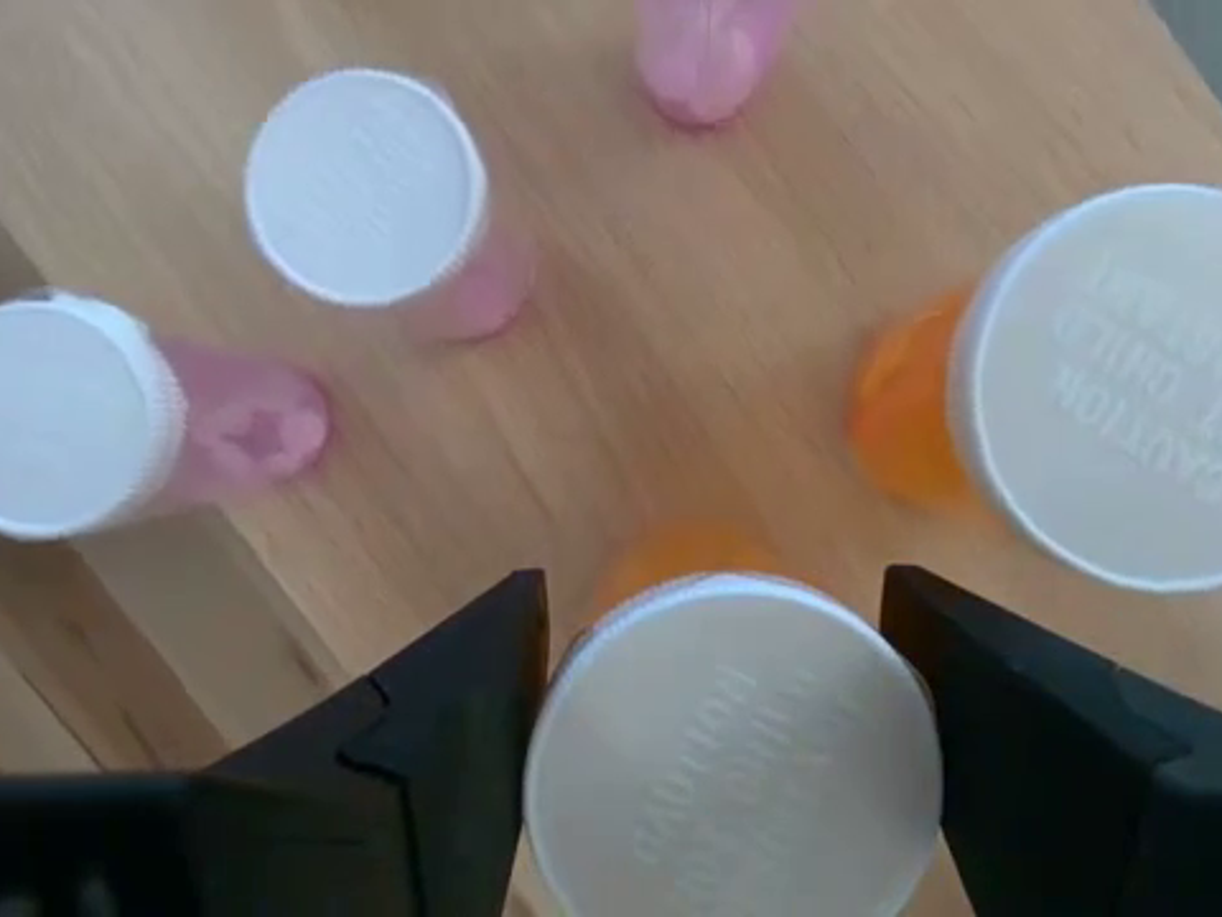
Query: What's the actual width across the wide white cap seen at [365, 177]? Give it in centimeters. Answer in a sentence.
Result: The estimated width of the wide white cap seen at [365, 177] is 2.6 centimetres.
Query: Can you tell how far the wide white cap seen at [365, 177] is from the camera? Give it in centimeters. Answer in a sentence.
Result: Seen from the camera, the wide white cap seen at [365, 177] lies at a depth of 9.0 centimetres.
